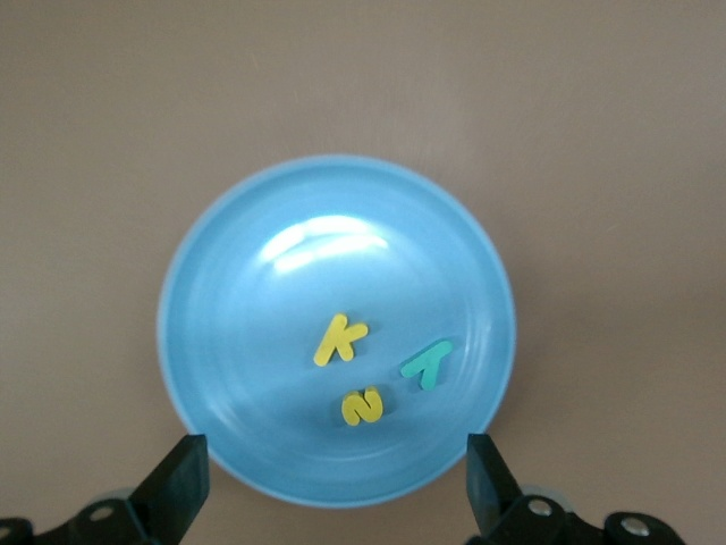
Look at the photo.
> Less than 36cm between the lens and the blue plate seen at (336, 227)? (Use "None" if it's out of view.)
Yes
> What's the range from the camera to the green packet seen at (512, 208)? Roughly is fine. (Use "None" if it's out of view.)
None
